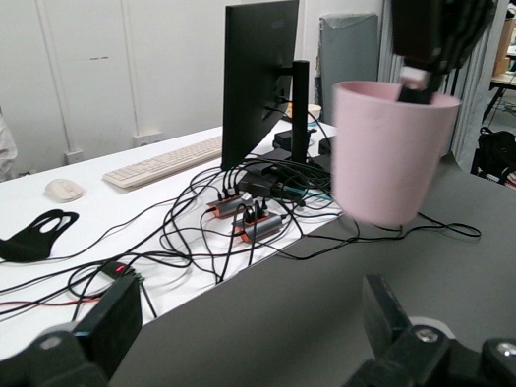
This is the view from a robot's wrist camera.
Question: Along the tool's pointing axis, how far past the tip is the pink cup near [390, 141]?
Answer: 6.5 in

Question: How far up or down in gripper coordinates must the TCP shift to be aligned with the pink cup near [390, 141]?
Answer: up: 2.3 in

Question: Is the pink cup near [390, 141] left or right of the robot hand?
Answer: right

